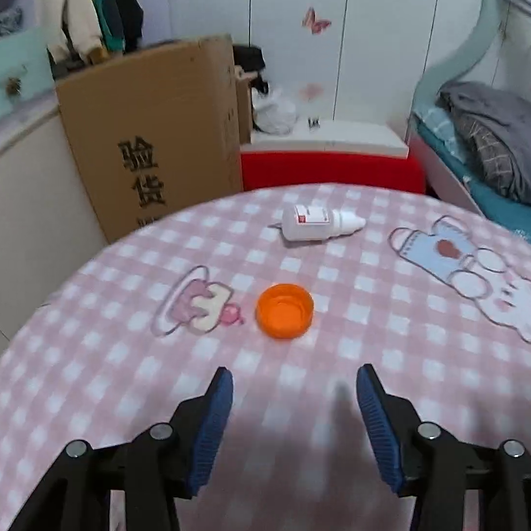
Would a gripper nudging the pink checked cloth seen at (95, 362) straight to the image's closest side edge push it left or right?
Left
Does the pink checked cloth seen at (95, 362) appear somewhere other than right of the photo's centre?
Yes
